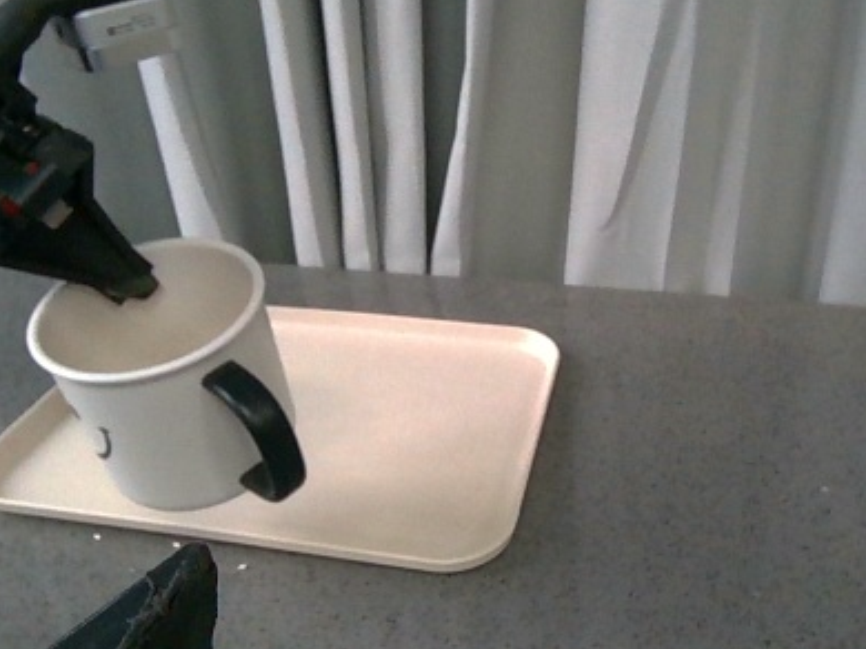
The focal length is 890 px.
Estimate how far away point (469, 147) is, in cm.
64.1
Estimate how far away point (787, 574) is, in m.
0.432
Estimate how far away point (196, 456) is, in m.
0.424
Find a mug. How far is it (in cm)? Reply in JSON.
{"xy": [172, 381], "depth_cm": 38.7}
